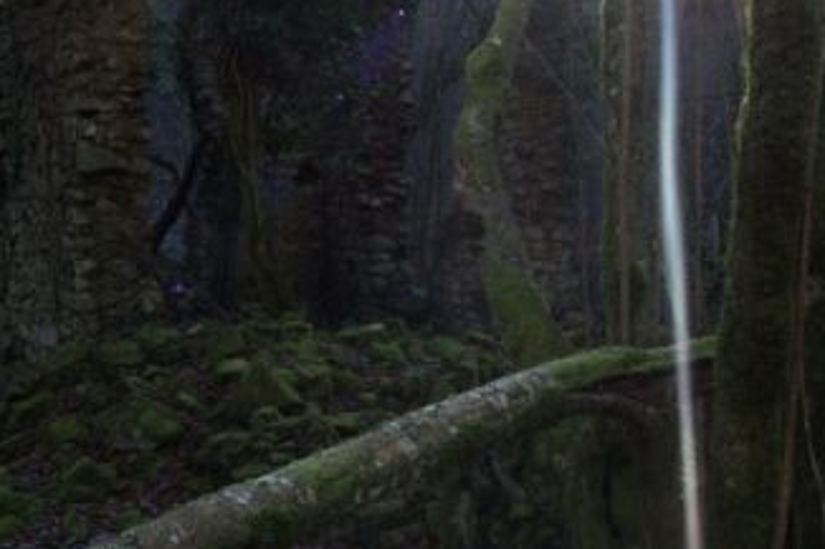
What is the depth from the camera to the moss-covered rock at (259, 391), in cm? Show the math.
Edge pixels: (228, 390), (300, 395)
True size across the line of sight ≈ 37.5 cm
Apparent size = sqrt((300 - 228)^2 + (395 - 390)^2) = 72 px
Focal length ≈ 1320 px
Distance from the camera = focal length * true size / apparent size = 1320 * 37.5 / 72 = 687.5 cm
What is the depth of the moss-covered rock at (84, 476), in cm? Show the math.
Edge pixels: (59, 479), (115, 479)
True size across the line of sight ≈ 27.3 cm
Apparent size = 115 - 59 = 56 px
Distance from the camera = focal length * true size / apparent size = 1320 * 27.3 / 56 = 643.5 cm
